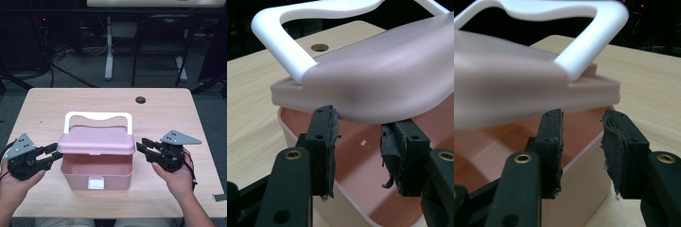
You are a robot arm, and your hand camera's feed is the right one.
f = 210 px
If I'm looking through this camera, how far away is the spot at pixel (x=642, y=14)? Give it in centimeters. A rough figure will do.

179 cm

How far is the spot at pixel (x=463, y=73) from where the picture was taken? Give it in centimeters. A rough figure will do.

10 cm

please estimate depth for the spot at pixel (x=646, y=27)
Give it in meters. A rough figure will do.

1.86 m

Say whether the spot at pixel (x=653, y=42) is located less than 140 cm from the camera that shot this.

No

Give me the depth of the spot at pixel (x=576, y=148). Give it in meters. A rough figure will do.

0.29 m

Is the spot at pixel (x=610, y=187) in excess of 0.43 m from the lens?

No

